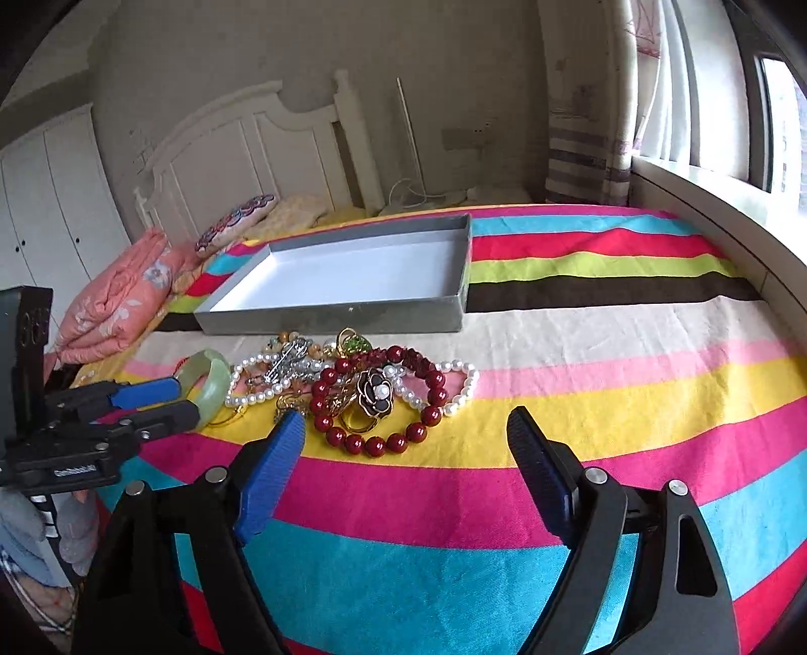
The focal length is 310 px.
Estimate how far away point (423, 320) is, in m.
0.224
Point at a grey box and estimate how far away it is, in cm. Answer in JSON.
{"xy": [393, 276], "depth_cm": 30.9}
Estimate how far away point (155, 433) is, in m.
0.125
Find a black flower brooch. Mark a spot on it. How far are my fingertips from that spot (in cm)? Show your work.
Where the fingertips would meet: pixel (408, 419), depth ≈ 12.9 cm
Black flower brooch: pixel (373, 390), depth ≈ 17.2 cm
Forward = object depth − fingertip depth = 17.2 − 12.9 = 4.3 cm
Right of the fingertips ≈ -1.9 cm
Down from the fingertips ≈ -0.5 cm
Distance = √(forward² + right² + down²) = √(4.3² + (-1.9)² + (-0.5)²) = 4.7 cm
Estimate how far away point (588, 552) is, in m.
0.044
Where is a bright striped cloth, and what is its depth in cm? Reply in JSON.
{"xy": [612, 321], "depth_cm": 19.9}
